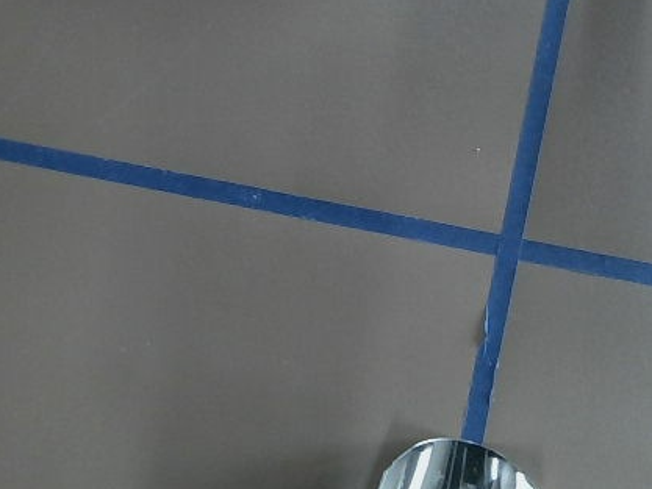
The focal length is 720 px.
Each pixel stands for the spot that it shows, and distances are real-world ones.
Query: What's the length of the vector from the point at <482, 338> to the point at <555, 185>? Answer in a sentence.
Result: Between the point at <482, 338> and the point at <555, 185>, the distance is 78 mm.
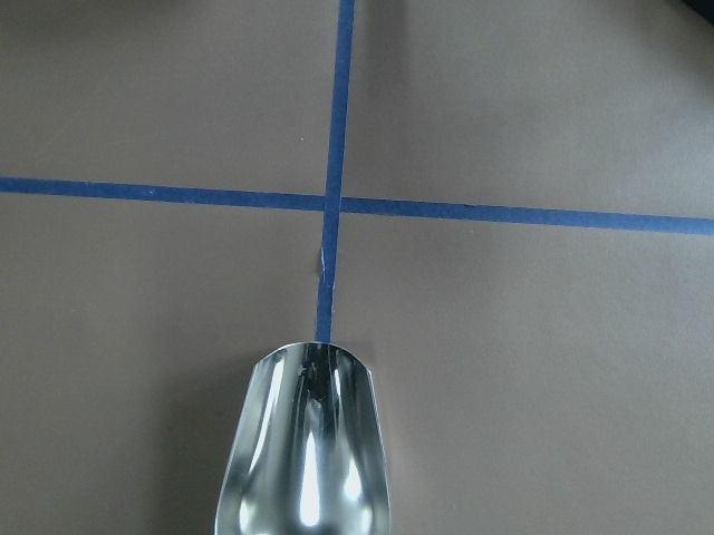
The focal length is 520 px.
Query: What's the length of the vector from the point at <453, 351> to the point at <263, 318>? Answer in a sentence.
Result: Between the point at <453, 351> and the point at <263, 318>, the distance is 123 mm.
